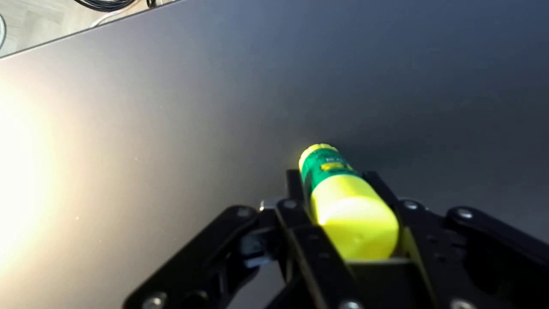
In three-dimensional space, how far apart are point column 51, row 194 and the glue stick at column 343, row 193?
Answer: ~206 mm
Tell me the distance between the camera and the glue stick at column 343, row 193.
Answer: ~121 mm
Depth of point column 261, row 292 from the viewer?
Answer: ~249 mm
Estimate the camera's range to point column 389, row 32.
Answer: ~207 mm
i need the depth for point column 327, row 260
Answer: ~88 mm
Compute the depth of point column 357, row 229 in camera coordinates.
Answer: ~117 mm
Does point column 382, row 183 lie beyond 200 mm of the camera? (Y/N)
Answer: N
